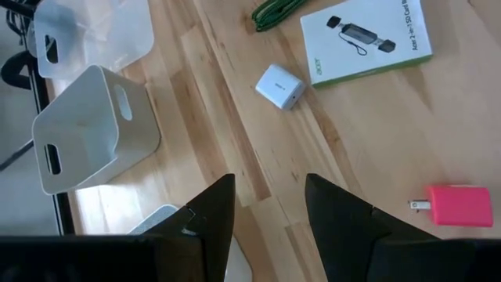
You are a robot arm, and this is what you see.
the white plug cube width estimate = 51 millimeters
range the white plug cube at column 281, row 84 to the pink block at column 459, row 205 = 202 millimeters
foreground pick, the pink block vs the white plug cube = the pink block
